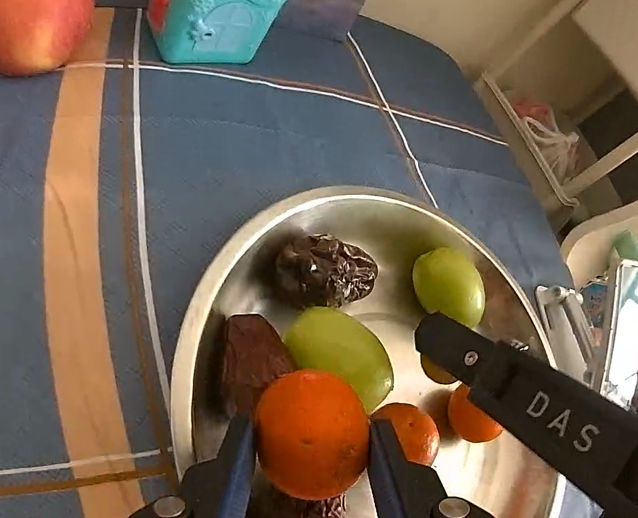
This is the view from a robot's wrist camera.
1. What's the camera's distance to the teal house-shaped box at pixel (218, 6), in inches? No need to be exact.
8 inches
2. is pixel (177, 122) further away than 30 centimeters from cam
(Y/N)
N
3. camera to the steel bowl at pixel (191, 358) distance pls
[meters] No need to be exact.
0.13 meters
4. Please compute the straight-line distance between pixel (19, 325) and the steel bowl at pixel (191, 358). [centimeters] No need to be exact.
8 centimeters
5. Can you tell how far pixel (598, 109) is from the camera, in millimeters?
617 millimeters
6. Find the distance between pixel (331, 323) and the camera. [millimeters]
166 millimeters
